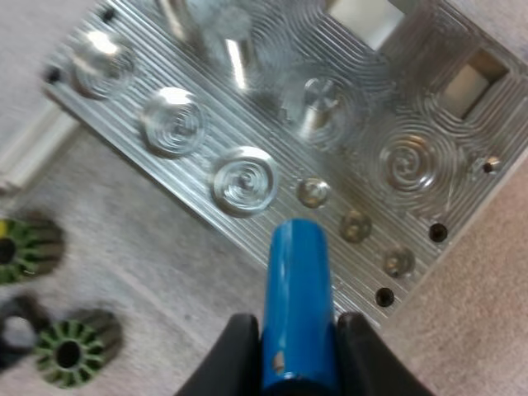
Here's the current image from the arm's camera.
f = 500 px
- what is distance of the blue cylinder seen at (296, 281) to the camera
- 114 mm.
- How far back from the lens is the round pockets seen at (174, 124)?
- 285 mm.
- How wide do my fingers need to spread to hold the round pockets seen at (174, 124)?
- 35 mm.
